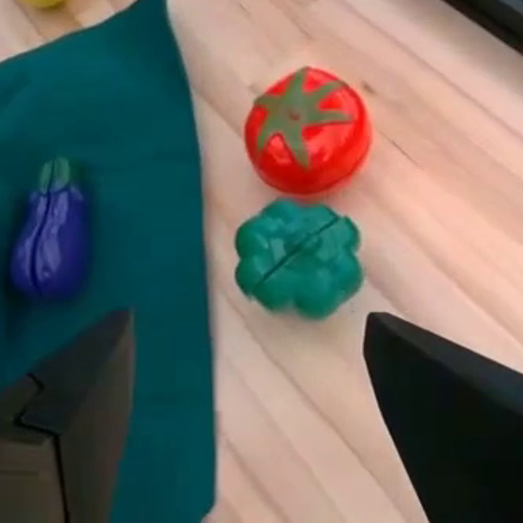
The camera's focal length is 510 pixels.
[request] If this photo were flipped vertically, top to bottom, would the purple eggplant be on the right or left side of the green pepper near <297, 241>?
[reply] Left
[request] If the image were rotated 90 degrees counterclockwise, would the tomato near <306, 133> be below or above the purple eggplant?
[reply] Above
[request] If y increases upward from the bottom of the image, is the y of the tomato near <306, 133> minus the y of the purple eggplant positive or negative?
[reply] Positive
